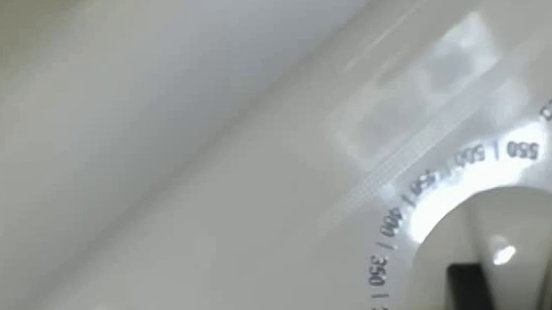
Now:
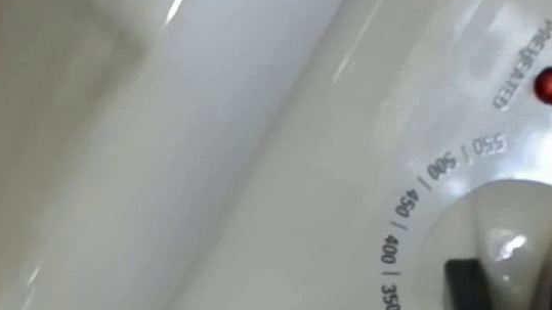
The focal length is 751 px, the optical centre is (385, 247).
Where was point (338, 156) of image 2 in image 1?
[369, 113]
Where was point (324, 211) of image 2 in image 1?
[337, 163]
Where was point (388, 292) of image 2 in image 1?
[378, 263]
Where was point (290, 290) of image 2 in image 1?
[277, 231]
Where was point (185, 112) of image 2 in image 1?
[193, 20]
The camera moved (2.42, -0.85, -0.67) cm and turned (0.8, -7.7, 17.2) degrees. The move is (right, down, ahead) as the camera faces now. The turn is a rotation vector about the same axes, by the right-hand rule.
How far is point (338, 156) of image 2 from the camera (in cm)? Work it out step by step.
Same point in image 1: (369, 113)
Lens distortion: small
With the camera's turn undone = (369, 113) rotated by (-0.8, 7.7, -17.2) degrees = (431, 119)
Disparity in x = 431 - 338 = 93 px
Pixels from centre = 431 - 385 = 46 px
Depth = (focal length * move right - pixels from centre * move ahead) / disparity = (751 * 2.42 - 46 * (-0.67)) / 93 = (1817.42 - (-30.82)) / 93 = 1848.24 / 93 = 19.9 cm
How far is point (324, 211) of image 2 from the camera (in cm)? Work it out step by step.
Same point in image 1: (337, 163)
Lens distortion: small
With the camera's turn undone = (337, 163) rotated by (-0.8, 7.7, -17.2) degrees = (415, 176)
Disparity in x = 415 - 324 = 91 px
Pixels from centre = 415 - 385 = 30 px
Depth = (focal length * move right - pixels from centre * move ahead) / disparity = (751 * 2.42 - 30 * (-0.67)) / 91 = (1817.42 - (-20.1)) / 91 = 1837.52 / 91 = 20.2 cm
